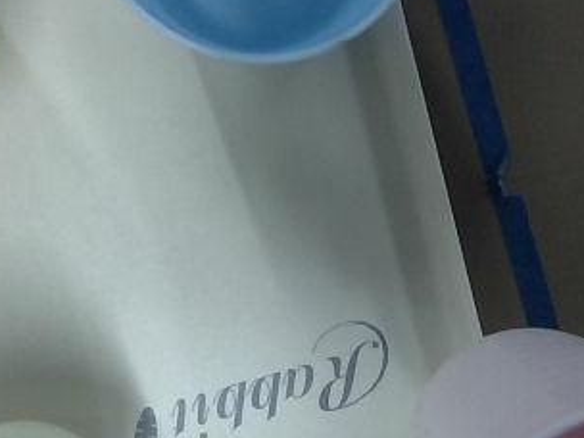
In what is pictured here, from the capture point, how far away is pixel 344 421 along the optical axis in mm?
292

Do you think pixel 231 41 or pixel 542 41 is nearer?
pixel 231 41

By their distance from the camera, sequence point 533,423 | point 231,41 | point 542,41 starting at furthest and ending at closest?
point 542,41 → point 231,41 → point 533,423

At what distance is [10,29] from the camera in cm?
27.4

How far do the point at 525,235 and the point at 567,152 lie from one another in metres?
0.03

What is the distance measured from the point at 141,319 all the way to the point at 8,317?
0.132 feet

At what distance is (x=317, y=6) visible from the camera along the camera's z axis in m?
0.27

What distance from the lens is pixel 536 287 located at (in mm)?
294

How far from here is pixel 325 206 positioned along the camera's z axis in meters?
0.28

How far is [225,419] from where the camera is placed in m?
0.29

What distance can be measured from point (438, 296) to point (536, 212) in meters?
0.04

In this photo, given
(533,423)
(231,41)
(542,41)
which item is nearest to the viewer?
(533,423)

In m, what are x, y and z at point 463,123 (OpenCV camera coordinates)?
(0.056, -0.031, 0.288)

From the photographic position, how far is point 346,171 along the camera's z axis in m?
0.28

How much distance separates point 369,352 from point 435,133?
2.95 inches

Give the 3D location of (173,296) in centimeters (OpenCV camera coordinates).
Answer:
(-3.7, 2.5, 28.5)

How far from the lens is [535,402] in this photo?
0.15 m

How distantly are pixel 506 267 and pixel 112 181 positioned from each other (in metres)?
0.13

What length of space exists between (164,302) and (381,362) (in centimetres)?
7.3

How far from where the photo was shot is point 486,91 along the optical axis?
288 millimetres

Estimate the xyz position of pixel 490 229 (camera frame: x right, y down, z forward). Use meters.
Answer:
(0.066, 0.003, 0.292)

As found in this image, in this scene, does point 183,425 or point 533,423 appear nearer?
point 533,423
